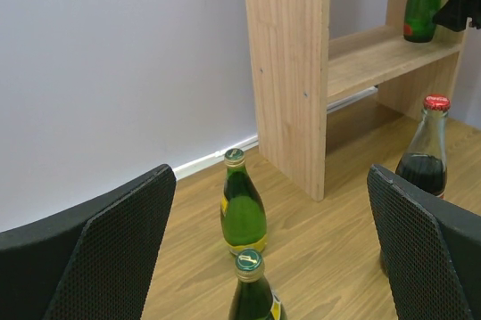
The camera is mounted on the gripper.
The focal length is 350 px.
Would a move to the left bring the gripper in line with the red cap? Answer: nope
